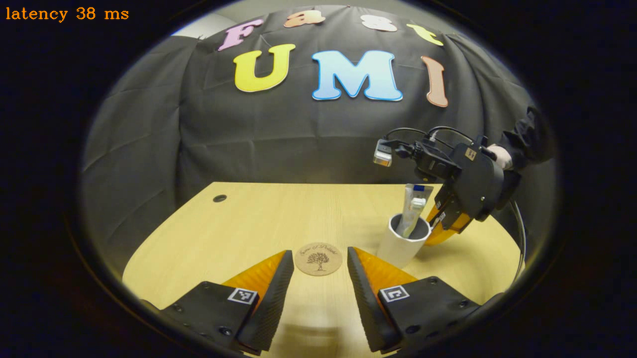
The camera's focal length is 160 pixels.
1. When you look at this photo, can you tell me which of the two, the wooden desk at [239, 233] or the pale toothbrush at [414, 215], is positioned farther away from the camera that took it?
the wooden desk
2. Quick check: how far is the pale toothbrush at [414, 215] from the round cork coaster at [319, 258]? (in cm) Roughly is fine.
approx. 22 centimetres
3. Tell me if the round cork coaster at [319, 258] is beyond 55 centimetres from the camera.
no
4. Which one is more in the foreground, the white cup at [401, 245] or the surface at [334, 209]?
the white cup at [401, 245]
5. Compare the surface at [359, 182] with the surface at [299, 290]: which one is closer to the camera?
the surface at [299, 290]
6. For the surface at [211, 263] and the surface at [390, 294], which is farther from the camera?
the surface at [211, 263]
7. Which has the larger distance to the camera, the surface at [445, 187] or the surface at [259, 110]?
the surface at [259, 110]
